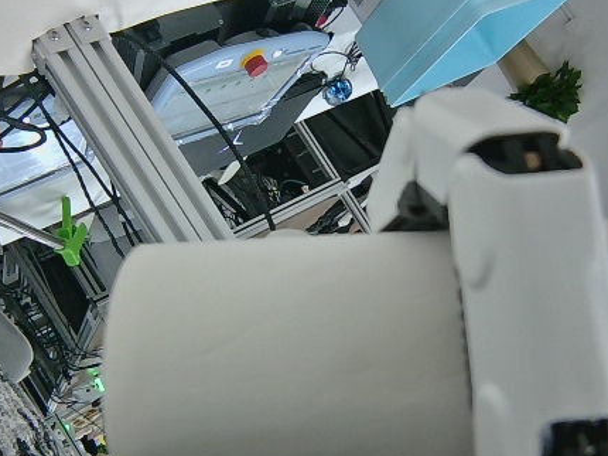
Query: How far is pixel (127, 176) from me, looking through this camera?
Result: Approx. 556 mm
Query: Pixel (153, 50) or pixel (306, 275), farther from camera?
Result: Pixel (153, 50)
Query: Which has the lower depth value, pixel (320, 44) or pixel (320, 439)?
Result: Pixel (320, 439)
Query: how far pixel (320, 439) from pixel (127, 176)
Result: Approx. 484 mm
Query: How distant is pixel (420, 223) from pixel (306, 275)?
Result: Approx. 23 mm
